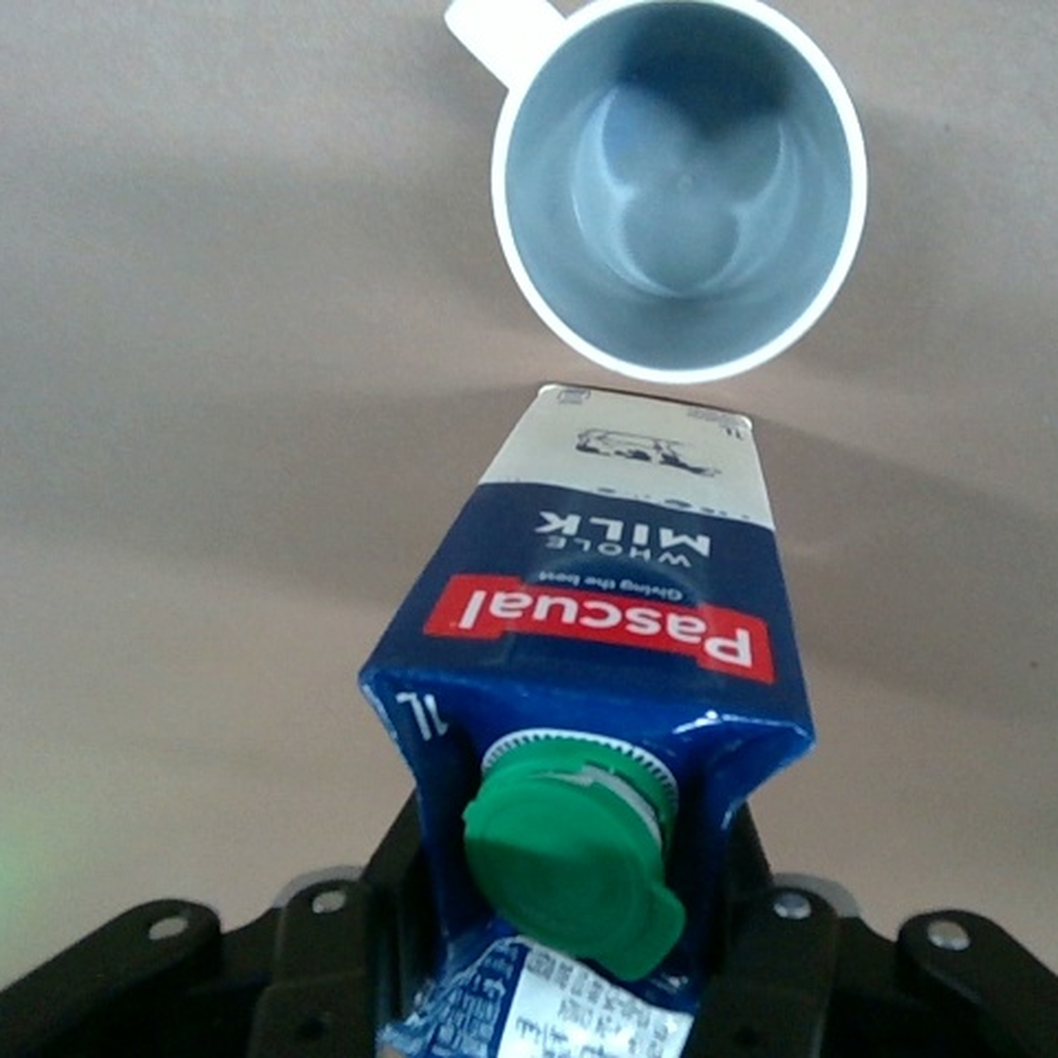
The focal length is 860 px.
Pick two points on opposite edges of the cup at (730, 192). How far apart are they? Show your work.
True size ≈ 8.1 cm
Endpoints: (492, 192), (867, 192)
Size in pixels = 867 − 492 = 375 px
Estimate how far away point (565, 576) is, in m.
0.15
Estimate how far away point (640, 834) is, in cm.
11.6
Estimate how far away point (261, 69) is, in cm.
26.9
